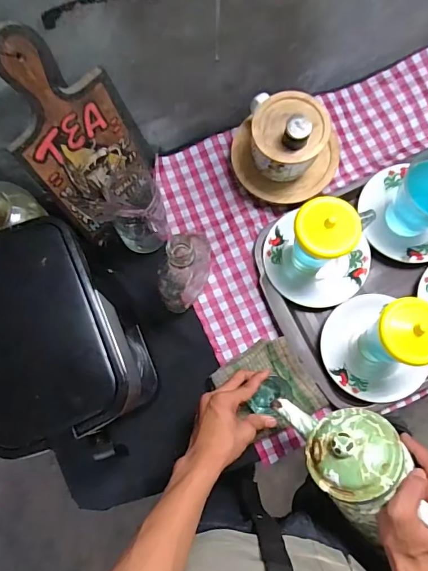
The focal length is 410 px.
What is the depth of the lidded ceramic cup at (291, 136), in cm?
54.5
